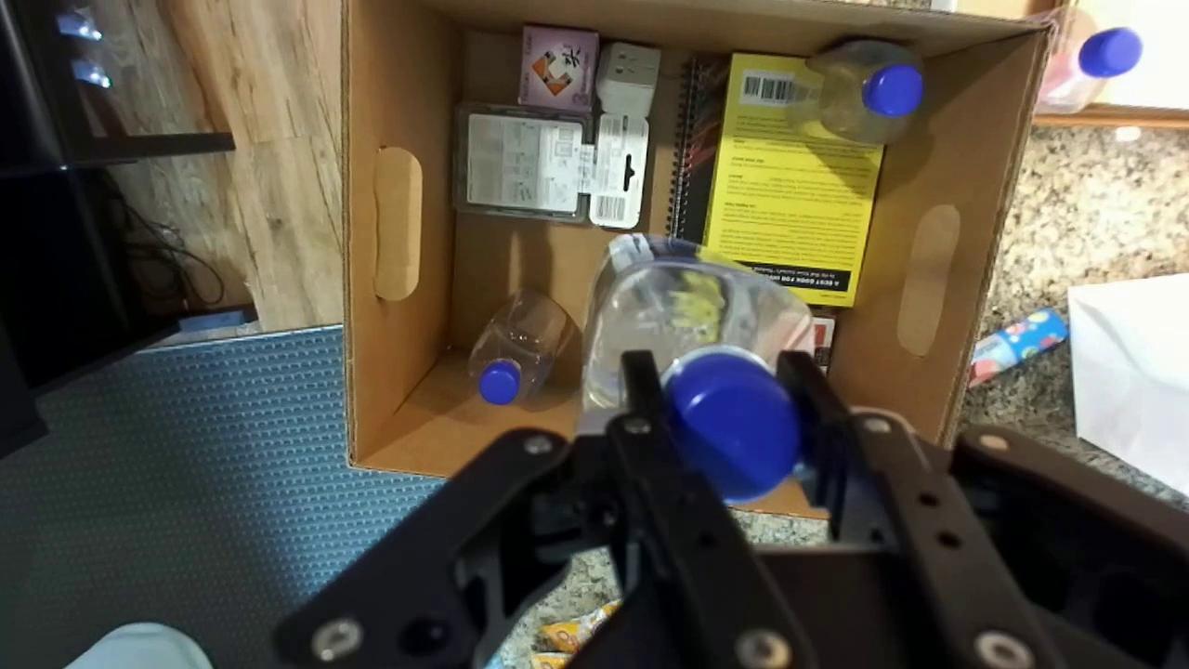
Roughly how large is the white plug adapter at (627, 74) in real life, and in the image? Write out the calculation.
Physical size ≈ 5.7 cm
Edge pixels: (621, 113), (632, 45)
Size in the image = √((632 − 621)² + (113 − 45)²) = 69 px
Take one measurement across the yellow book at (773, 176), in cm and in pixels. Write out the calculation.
Physical size ≈ 14.1 cm
Edge pixels: (714, 167), (874, 192)
Size in the image = √((874 − 714)² + (192 − 167)²) = 162 px
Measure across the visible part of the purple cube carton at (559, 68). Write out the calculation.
Physical size ≈ 6.0 cm
Edge pixels: (522, 65), (594, 72)
Size in the image = √((594 − 522)² + (72 − 65)²) = 72 px
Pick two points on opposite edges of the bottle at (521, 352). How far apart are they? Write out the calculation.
Physical size ≈ 6.4 cm
Edge pixels: (485, 329), (550, 370)
Size in the image = √((550 − 485)² + (370 − 329)²) = 77 px
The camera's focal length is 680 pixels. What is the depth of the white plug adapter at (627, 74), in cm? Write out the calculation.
Depth = focal length × physical size / size in the image = 680 × 5.7 / 69 = 56.2 cm
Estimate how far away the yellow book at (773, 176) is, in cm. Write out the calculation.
Depth = focal length × physical size / size in the image = 680 × 14.1 / 162 = 59.2 cm
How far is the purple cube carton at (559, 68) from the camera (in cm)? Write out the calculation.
Depth = focal length × physical size / size in the image = 680 × 6.0 / 72 = 56.7 cm
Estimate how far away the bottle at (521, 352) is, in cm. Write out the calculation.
Depth = focal length × physical size / size in the image = 680 × 6.4 / 77 = 56.5 cm
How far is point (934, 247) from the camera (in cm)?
45.6
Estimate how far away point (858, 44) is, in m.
0.444
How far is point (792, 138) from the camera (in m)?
0.587
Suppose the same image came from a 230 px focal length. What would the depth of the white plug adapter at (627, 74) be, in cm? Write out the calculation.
Depth = focal length × physical size / size in the image = 230 × 5.7 / 69 = 19.0 cm
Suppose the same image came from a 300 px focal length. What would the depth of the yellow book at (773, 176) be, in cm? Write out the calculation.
Depth = focal length × physical size / size in the image = 300 × 14.1 / 162 = 26.1 cm
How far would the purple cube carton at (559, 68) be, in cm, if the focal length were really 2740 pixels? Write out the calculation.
Depth = focal length × physical size / size in the image = 2740 × 6.0 / 72 = 228.3 cm
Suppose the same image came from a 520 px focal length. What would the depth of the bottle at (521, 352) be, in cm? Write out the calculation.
Depth = focal length × physical size / size in the image = 520 × 6.4 / 77 = 43.2 cm
